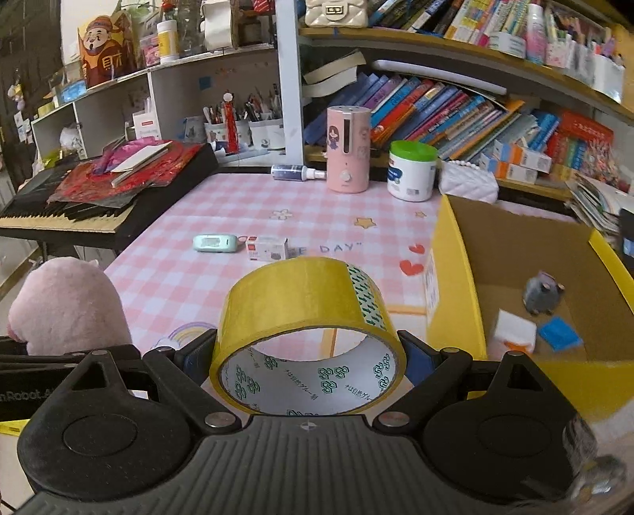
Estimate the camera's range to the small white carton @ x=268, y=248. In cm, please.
38.6 centimeters
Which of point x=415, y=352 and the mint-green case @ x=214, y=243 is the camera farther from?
the mint-green case @ x=214, y=243
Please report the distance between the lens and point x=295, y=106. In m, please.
0.546 meters
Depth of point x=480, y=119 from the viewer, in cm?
53.2 centimeters
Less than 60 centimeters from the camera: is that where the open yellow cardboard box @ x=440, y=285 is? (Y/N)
Y
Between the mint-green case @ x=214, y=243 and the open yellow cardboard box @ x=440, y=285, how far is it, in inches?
11.9 inches
